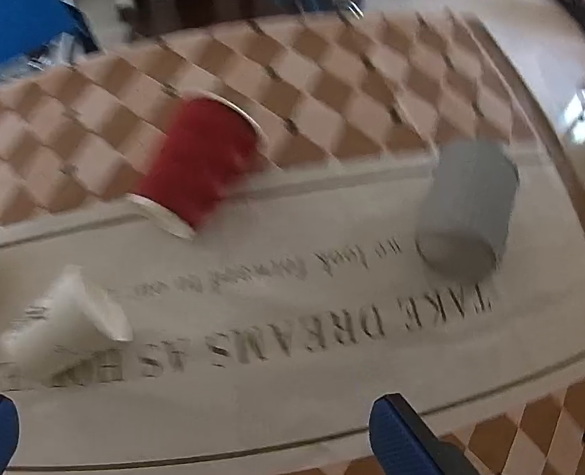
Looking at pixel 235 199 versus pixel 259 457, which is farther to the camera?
pixel 235 199

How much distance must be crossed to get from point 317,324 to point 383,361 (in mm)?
67

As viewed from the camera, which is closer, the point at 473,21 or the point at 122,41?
the point at 473,21

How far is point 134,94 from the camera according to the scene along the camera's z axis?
17.97 inches

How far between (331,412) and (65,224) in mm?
308

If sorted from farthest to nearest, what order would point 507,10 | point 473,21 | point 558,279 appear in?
1. point 507,10
2. point 473,21
3. point 558,279

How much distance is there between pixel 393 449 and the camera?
0.106 metres

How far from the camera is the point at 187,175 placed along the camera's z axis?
34.2 centimetres

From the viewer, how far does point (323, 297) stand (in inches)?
14.59

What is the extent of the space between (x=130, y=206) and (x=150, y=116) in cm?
11.5

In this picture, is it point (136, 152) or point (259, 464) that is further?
point (136, 152)

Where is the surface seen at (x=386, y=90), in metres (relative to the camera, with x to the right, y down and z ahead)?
(0.117, -0.172, 0.481)

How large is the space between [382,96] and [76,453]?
48.5 centimetres

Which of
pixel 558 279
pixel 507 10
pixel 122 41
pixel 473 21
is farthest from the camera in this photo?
pixel 507 10

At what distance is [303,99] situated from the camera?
1.524 ft

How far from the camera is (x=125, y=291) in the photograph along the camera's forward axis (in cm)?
35.9

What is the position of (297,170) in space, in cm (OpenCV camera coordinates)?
(0.6, -6.6, 42.4)

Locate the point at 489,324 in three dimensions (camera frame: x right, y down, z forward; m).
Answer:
(0.192, 0.077, 0.372)

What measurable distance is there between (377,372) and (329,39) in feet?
1.320

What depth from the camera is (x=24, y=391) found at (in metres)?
0.310

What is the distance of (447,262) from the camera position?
37.0 centimetres

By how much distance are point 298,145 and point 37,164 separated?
0.945 ft

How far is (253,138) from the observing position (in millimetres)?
368
